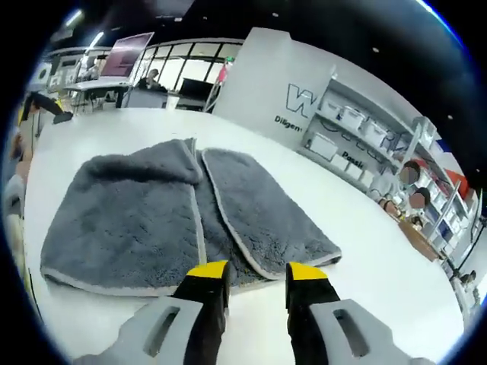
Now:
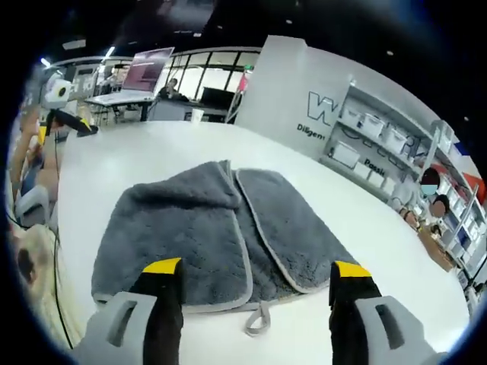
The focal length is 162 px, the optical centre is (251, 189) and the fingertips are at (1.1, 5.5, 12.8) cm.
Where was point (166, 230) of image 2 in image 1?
[118, 203]
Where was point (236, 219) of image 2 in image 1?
[194, 194]
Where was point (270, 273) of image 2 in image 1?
[229, 254]
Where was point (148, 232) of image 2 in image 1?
[101, 206]
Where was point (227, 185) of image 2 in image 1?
[189, 161]
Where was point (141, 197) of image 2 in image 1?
[98, 170]
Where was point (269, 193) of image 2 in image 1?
[236, 172]
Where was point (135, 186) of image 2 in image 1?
[93, 159]
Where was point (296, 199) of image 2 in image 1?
[266, 180]
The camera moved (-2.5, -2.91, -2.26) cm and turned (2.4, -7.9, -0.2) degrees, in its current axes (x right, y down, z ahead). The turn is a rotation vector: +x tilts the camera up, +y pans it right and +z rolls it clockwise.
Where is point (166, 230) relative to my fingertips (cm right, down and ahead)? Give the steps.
In image 1: (118, 203)
Lens distortion: too large to triangulate
Estimated depth ≈ 17.5 cm
Right of the camera ≈ -10.5 cm
Down from the camera ≈ 5.1 cm
Offset = (right, down, depth) − fingertips = (-10.5, 5.1, 17.5) − (1.1, 5.5, 12.8) = (-11.6, -0.4, 4.7) cm
Is that point where the fingertips would close? no
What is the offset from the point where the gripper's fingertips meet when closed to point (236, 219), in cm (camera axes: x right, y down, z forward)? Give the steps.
In image 1: (194, 194)
Lens distortion: too large to triangulate
Estimated depth ≈ 24.4 cm
Right of the camera ≈ -2.3 cm
Down from the camera ≈ 4.7 cm
Offset = (right, down, depth) − fingertips = (-2.3, 4.7, 24.4) − (1.1, 5.5, 12.8) = (-3.4, -0.8, 11.6) cm
Is that point where the fingertips would close? no
